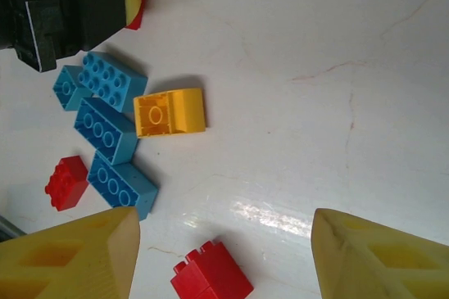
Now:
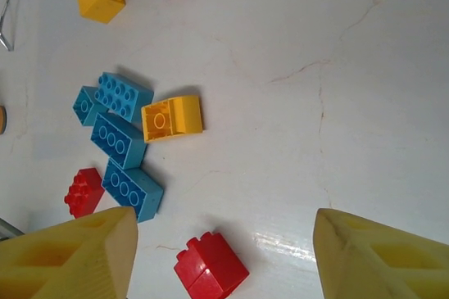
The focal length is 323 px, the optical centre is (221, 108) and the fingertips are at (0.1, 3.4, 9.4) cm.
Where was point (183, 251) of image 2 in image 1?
[182, 264]
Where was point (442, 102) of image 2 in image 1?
out of view
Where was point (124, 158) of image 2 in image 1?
[113, 153]
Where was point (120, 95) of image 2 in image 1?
[109, 80]
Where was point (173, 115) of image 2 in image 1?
[172, 111]
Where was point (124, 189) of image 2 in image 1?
[113, 187]
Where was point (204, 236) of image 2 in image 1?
[204, 246]
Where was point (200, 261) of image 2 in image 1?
[201, 277]
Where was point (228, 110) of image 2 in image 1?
[236, 108]
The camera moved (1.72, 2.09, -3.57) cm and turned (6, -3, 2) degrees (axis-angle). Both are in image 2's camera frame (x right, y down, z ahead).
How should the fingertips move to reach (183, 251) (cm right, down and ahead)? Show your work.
Match in image 1: (182, 264)
Lens distortion: small
Without the rotation = (182, 264) rotated by (-6, 3, -2) degrees = (204, 308)
Shift in y = 308 - 251 = 57 px
Pixels from centre = 308 - 108 = 200 px
Depth = (focal length * move down - pixels from centre * move ahead) / shift = (323 * 2.09 - 200 * (-3.57)) / 57 = (675.07 - (-714)) / 57 = 1389.07 / 57 = 24.4 cm
Right of the camera = (x - centre x) * depth / focal length = (183 - 221) * 24.4 / 323 = -2.9 cm
Down from the camera = (y - centre y) * depth / focal length = (251 - 108) * 24.4 / 323 = 10.8 cm
From the fingertips = (right, down, depth) - fingertips = (-2.9, 10.8, 24.4) - (0.1, 3.4, 9.4) = (-3.0, 7.4, 15.0) cm
Would closing now pinch that exact spot? no
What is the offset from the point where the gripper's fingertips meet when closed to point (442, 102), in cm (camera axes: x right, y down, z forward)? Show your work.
Match in image 1: out of view, so can't triangulate
Depth ≈ 17.0 cm
Right of the camera ≈ 11.8 cm
Down from the camera ≈ -0.3 cm
From the fingertips = (right, down, depth) - fingertips = (11.8, -0.3, 17.0) - (0.1, 3.4, 9.4) = (11.7, -3.7, 7.6) cm
Would closing now pinch that exact spot? no
